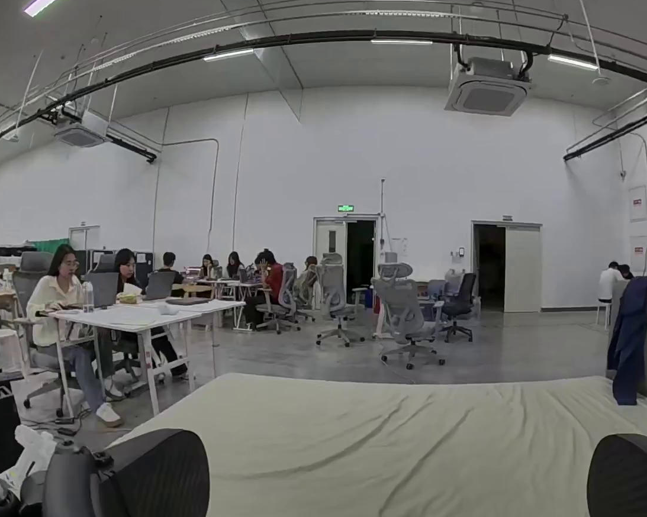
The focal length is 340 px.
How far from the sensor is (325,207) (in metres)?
7.597

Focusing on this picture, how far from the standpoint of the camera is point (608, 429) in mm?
744

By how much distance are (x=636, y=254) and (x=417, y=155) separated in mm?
5849

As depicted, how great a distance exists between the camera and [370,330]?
197.55 inches

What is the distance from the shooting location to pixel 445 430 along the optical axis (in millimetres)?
972

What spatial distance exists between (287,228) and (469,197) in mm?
4166

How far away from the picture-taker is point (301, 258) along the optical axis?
7.657 meters

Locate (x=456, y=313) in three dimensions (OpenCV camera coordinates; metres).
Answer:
(1.835, 0.779, 4.388)

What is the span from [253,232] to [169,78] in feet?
14.539

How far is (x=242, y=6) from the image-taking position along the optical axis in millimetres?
4430

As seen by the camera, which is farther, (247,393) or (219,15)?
(219,15)

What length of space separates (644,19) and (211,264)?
922.7 centimetres

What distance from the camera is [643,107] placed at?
4.706 m

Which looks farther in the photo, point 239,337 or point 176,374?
point 239,337

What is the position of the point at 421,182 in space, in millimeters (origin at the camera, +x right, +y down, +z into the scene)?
(2147, -1722, 7180)

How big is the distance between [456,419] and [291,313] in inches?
165.68

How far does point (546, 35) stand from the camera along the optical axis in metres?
4.018

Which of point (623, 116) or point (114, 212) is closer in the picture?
point (623, 116)

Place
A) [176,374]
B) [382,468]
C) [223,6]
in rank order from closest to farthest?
[382,468], [176,374], [223,6]

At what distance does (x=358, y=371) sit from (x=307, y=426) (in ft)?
7.348

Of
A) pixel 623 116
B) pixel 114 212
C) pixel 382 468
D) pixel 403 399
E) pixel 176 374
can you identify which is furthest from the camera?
pixel 114 212

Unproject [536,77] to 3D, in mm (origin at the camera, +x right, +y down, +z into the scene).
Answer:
(4432, -4117, 5696)

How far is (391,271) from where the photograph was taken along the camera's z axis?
124.74 inches
